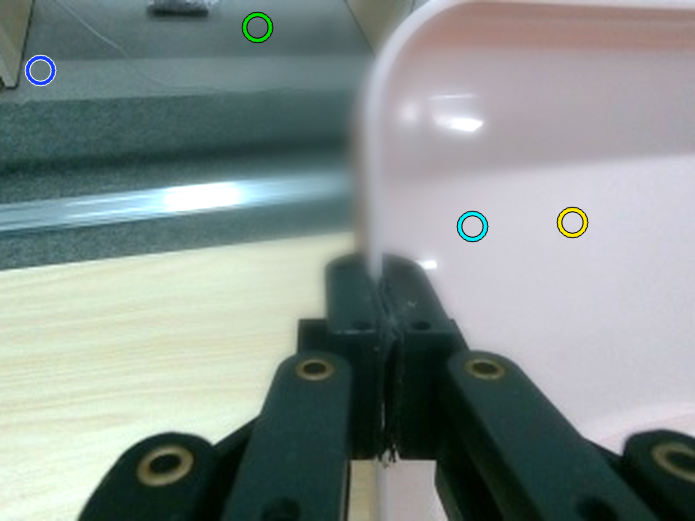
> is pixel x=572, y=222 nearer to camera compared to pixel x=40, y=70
yep
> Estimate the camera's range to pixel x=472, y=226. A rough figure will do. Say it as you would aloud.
eighteen centimetres
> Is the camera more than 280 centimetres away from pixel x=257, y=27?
nope
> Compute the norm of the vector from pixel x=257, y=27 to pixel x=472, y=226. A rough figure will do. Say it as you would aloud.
one hundred seventy-four centimetres
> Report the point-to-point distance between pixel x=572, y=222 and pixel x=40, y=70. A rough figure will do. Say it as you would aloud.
one hundred sixty-one centimetres
